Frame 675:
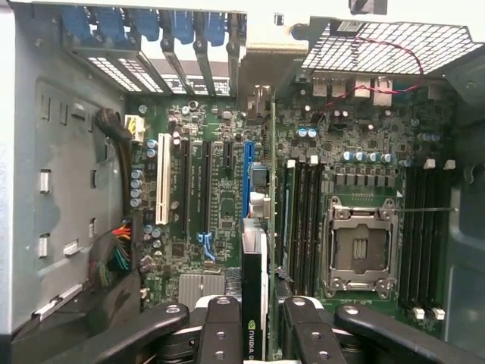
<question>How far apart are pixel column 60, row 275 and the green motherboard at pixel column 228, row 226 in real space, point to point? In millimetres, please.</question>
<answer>The distance is about 148 millimeters.</answer>
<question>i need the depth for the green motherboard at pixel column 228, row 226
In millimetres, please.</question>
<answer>Roughly 296 millimeters.</answer>
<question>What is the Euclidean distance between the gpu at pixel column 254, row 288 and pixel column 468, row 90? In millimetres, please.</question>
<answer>Approximately 242 millimeters.</answer>
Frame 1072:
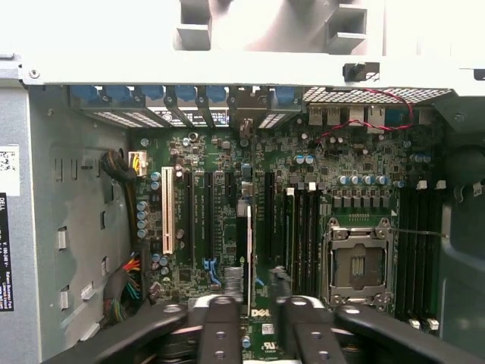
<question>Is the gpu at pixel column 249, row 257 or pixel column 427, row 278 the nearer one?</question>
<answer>The gpu at pixel column 249, row 257 is closer to the camera.</answer>
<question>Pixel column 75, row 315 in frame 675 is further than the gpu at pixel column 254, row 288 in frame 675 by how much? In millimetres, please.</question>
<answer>About 59 millimeters further away.</answer>
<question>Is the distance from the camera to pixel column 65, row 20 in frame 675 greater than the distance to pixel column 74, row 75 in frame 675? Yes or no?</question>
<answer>no</answer>
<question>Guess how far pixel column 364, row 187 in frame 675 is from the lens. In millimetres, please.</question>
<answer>297 millimeters or so.</answer>
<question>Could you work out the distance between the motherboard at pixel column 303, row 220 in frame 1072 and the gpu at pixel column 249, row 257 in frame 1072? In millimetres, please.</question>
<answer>Estimated: 95 millimeters.</answer>
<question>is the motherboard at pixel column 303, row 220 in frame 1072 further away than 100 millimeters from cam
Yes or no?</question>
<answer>yes</answer>
